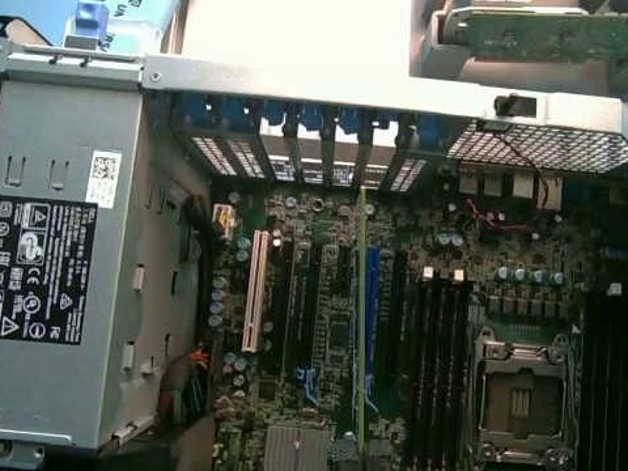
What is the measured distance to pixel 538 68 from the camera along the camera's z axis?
1.345 ft

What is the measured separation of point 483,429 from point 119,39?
38.4 cm

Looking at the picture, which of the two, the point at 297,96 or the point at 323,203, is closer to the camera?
the point at 297,96

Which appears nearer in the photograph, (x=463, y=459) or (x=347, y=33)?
(x=463, y=459)

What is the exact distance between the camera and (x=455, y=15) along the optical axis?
0.35 metres

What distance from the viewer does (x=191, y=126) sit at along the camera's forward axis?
28.4 cm

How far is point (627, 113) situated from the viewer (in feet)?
0.79

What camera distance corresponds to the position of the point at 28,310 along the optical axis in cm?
23.4

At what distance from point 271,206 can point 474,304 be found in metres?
0.17

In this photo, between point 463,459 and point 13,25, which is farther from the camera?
point 463,459

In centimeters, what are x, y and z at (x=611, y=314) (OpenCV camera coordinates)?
(22.0, 5.8, 36.6)

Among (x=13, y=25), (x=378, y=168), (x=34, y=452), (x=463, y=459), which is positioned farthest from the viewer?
(x=463, y=459)

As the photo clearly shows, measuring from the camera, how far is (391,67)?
417 mm

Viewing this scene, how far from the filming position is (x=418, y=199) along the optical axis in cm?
38.6

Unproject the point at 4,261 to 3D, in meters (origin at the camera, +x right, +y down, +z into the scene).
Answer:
(-0.140, 0.012, 0.237)

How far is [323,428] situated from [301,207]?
16.2 cm

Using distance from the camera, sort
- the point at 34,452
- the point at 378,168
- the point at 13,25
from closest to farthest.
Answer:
the point at 34,452, the point at 13,25, the point at 378,168

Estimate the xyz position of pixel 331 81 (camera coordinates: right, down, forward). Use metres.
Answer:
(0.008, -0.071, 0.241)

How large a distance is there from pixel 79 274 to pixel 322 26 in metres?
0.29

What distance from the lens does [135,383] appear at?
0.875ft

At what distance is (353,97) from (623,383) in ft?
0.97

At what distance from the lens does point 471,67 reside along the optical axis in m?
0.41

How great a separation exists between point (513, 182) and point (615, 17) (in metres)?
0.12
